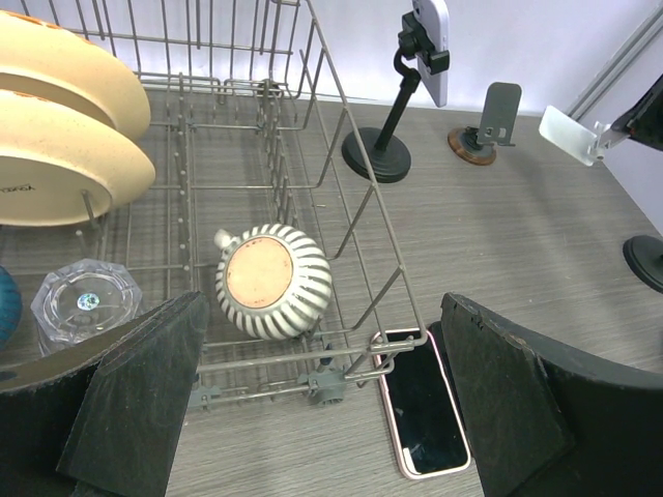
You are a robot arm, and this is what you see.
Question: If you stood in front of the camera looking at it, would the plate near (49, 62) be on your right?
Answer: Yes.

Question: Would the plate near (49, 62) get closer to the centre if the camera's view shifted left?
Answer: Yes.

